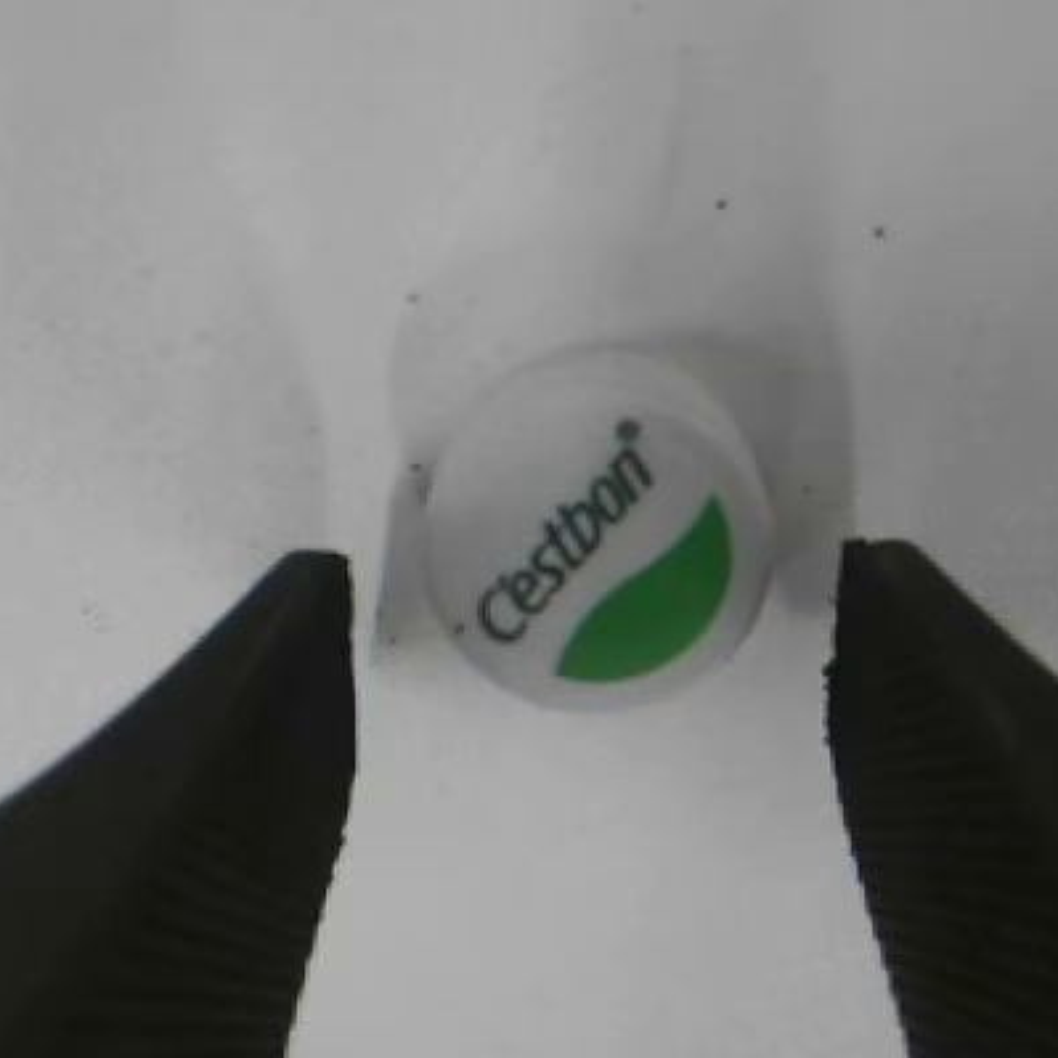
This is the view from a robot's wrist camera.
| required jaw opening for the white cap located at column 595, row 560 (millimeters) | 29 |
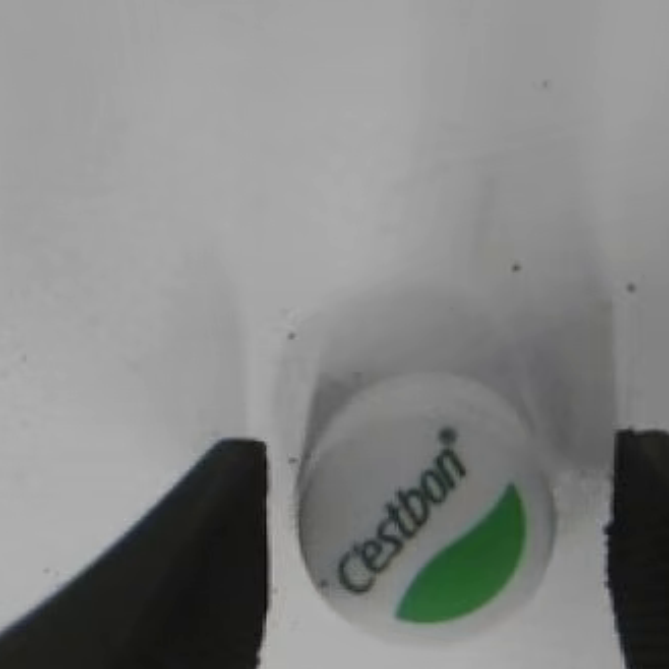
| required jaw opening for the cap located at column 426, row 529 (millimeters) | 29 |
